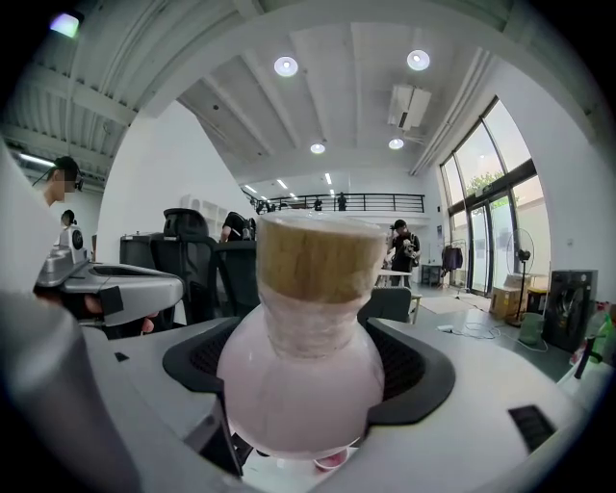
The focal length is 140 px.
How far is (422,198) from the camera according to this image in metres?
4.570

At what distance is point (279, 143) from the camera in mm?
4895

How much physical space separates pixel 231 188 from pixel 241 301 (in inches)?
122.80

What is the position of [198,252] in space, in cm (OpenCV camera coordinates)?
(-57.9, 3.5, 67.9)

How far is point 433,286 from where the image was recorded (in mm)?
3584

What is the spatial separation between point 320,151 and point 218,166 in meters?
3.501

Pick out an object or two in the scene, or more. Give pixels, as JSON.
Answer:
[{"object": "pink round-bellied bottle", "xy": [299, 376]}]

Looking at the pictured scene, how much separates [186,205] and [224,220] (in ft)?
2.995

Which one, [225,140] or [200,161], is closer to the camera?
[200,161]

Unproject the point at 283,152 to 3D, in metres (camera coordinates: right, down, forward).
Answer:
(-0.938, -3.773, 5.259)

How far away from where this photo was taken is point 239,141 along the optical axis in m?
4.459

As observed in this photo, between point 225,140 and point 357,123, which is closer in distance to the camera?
point 357,123

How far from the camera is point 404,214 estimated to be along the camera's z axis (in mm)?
4658

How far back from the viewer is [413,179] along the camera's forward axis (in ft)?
15.157

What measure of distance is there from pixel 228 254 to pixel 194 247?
10.22 inches

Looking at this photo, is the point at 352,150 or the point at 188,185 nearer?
the point at 188,185

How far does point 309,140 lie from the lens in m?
4.788

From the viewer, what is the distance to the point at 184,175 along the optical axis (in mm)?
1937
